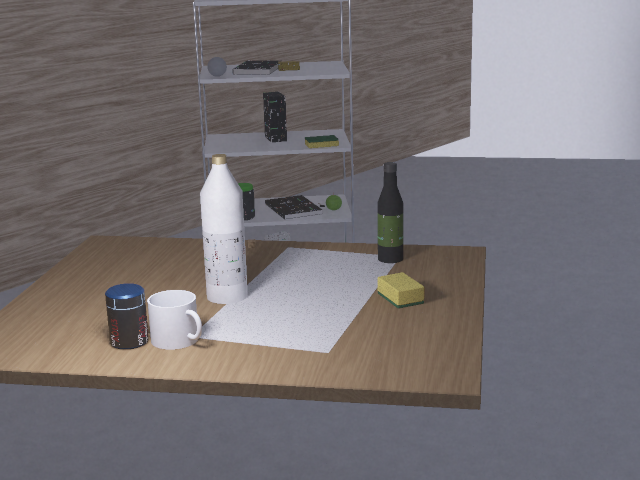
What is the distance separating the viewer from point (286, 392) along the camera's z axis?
5.816ft

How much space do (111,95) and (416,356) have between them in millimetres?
3240

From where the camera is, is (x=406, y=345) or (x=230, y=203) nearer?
(x=406, y=345)

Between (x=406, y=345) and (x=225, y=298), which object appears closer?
(x=406, y=345)

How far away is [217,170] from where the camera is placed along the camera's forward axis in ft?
6.791

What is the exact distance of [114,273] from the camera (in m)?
2.331

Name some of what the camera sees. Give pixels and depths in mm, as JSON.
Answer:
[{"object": "sponge", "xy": [400, 290], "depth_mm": 2076}, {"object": "bottle", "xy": [390, 218], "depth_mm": 2311}]

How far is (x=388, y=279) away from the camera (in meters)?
2.137

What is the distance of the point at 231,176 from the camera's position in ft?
6.834

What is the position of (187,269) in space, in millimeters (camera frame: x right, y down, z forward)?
(-308, 69, 2344)

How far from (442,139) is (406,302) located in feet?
16.328

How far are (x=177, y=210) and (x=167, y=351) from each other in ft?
10.976

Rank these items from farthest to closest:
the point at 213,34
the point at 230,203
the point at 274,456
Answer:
the point at 213,34, the point at 274,456, the point at 230,203

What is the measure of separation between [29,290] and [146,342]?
0.437 metres

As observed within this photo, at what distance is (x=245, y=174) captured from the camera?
5.540 meters

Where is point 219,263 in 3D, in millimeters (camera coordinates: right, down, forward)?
(-210, 49, 2105)

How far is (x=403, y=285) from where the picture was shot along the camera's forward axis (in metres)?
2.102

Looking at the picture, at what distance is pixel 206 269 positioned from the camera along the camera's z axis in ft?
6.998
